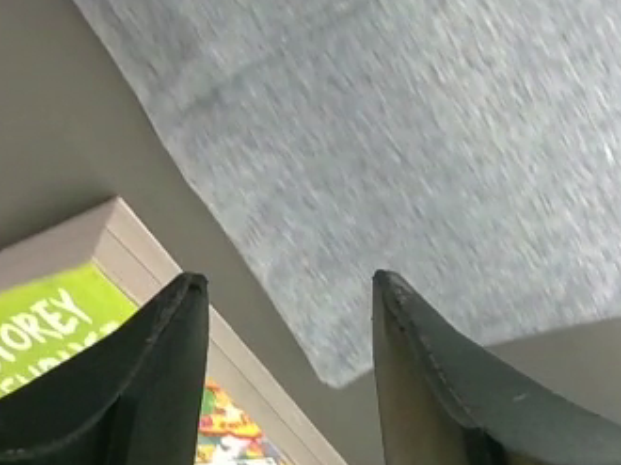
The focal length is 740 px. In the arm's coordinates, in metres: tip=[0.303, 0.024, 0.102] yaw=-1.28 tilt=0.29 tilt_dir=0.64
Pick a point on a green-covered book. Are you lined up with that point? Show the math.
Green-covered book: at (31, 330)
Where the gripper would land: (320, 94)
Gap right in the image: about -0.099 m
Gap up in the image: about -0.083 m
Image right, in the arm's axes = (cos(yaw), sin(yaw)) = (cos(-1.28), sin(-1.28)) = (0.287, -0.958)
Image up, in the arm's axes = (-sin(yaw), cos(yaw)) = (0.958, 0.287)
Move = gap right * image right + gap up * image up = -0.099 * (0.287, -0.958) + (-0.083) * (0.958, 0.287) = (-0.108, 0.071) m
Target = tip + move = (0.303, 0.024) + (-0.108, 0.071) = (0.195, 0.095) m
Length of the move = sqrt((-0.108)^2 + 0.071^2) = 0.129 m
Lined up (within 0.02 m)? 0.129 >= 0.02, so no
